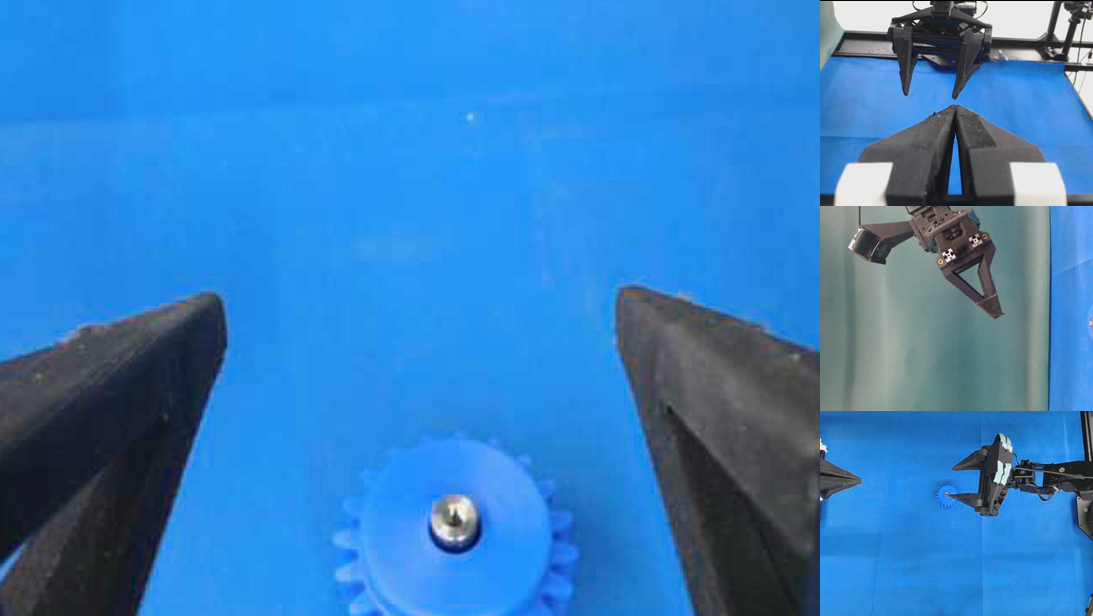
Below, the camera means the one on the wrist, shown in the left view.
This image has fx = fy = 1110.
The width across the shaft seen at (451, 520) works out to 12 mm.
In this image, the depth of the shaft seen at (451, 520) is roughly 276 mm.
